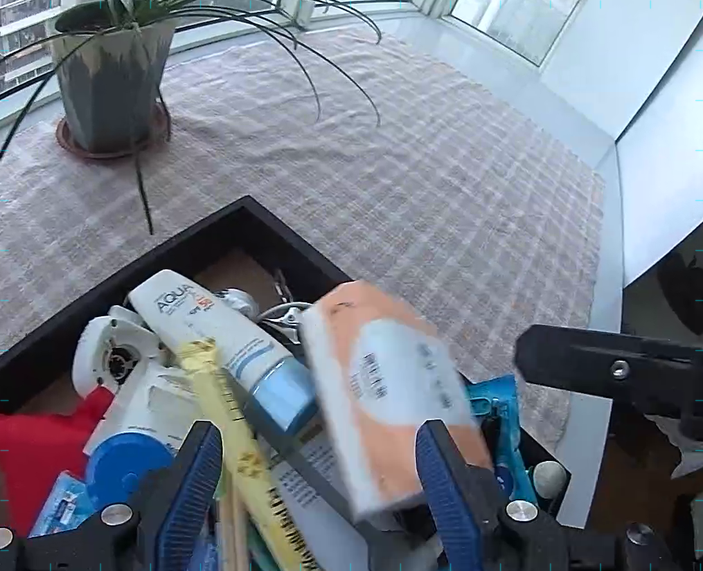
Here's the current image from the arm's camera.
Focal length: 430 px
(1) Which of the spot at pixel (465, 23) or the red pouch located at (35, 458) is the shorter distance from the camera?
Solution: red pouch located at (35, 458)
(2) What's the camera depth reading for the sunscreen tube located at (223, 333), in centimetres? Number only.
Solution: 23.5
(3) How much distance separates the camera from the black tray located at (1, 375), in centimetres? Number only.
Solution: 19.4
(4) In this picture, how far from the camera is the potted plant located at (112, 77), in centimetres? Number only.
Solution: 31.6
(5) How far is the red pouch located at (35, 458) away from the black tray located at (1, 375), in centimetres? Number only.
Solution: 6.4
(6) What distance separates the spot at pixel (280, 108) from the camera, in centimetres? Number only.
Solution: 54.6
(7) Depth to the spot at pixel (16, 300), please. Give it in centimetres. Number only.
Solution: 26.5
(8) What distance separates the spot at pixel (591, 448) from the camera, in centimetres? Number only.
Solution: 36.6
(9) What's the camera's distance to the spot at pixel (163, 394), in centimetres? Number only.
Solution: 21.1
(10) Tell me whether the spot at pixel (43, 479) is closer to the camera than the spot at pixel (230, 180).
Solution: Yes
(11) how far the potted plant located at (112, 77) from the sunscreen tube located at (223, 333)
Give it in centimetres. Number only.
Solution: 27.9
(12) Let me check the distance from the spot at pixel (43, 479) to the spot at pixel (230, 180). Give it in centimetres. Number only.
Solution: 33.8
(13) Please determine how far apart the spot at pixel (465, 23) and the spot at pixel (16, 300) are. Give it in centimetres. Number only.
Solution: 165.2
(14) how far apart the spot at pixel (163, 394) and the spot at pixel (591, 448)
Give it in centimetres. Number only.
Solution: 40.0
